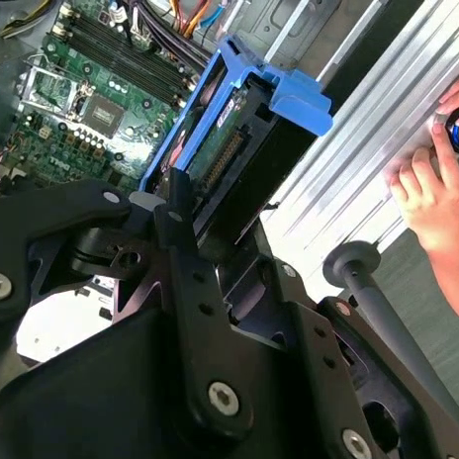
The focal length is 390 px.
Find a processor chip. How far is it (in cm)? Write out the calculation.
Position in the image: (103, 114)
Opposite edges: (86, 107), (118, 124)
Apparent span = √((118 - 86)² + (124 - 107)²) = 36 px
Actual span ≈ 4.2 cm
Distance from the camera = focal length · actual span / apparent span = 390 · 4.2 / 36 = 45.5 cm
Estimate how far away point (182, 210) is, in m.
0.12
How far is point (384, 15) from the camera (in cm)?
25.9
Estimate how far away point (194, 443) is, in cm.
6.1
